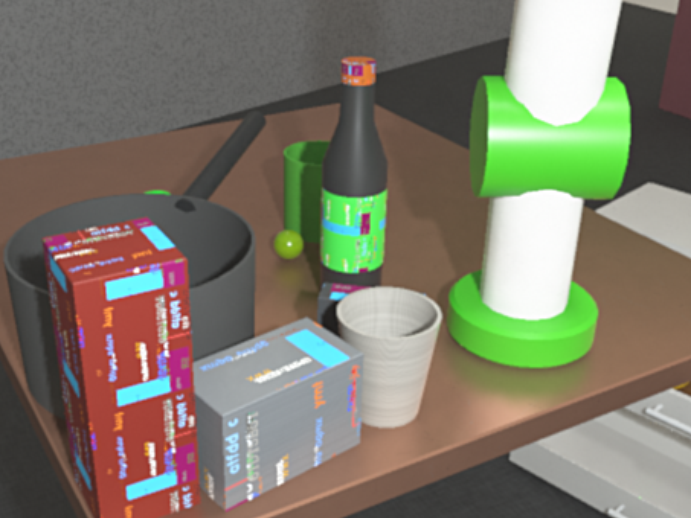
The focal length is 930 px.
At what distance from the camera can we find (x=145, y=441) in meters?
0.590

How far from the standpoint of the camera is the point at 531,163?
73.3cm

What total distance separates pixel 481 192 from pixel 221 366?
0.857 feet

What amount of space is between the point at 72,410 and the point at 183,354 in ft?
0.304

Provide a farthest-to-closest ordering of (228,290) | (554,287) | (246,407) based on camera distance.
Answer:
(554,287)
(228,290)
(246,407)

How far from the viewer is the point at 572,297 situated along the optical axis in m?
0.846

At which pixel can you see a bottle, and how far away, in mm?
(354, 185), 827 mm

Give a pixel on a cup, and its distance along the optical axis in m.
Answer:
(391, 357), 0.682 m

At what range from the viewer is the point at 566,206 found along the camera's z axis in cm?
76.5

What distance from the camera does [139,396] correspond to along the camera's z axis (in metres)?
0.574

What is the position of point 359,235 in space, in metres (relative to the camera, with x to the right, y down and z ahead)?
(0.012, -0.022, 0.849)

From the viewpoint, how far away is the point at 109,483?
0.589m

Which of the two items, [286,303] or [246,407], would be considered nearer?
[246,407]

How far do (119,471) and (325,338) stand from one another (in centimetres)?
17.8

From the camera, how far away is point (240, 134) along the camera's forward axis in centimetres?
91.5

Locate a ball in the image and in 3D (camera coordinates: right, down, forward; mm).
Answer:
(289, 244), at (-58, -15, 956)

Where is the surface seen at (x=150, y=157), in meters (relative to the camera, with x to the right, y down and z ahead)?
(-0.261, -0.136, 1.232)

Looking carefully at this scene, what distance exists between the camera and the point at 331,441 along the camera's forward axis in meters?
0.679

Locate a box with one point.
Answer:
[275, 409]

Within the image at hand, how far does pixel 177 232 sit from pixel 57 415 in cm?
20.5

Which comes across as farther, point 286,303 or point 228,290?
point 286,303
